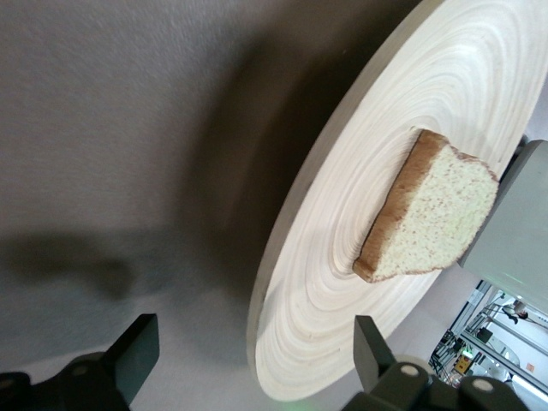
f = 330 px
Question: Which would the camera see as farther away: the spot at pixel (112, 387) or the spot at pixel (175, 178)?
Answer: That's the spot at pixel (175, 178).

Question: Guess how far the spot at pixel (257, 287) is from the lens. Roughly is fine.
Answer: Estimated at 140mm.

Question: Which is closer to the camera if you compare the spot at pixel (60, 102) and the spot at pixel (24, 324)?
Answer: The spot at pixel (60, 102) is the nearer one.

Question: The spot at pixel (169, 330) or the spot at pixel (108, 88): which one is farther away from the camera?
Answer: The farther one is the spot at pixel (169, 330).

Question: how far between the spot at pixel (60, 102) and the spot at pixel (169, 330)
Roughly is fine.
Answer: Around 121mm, point to point.

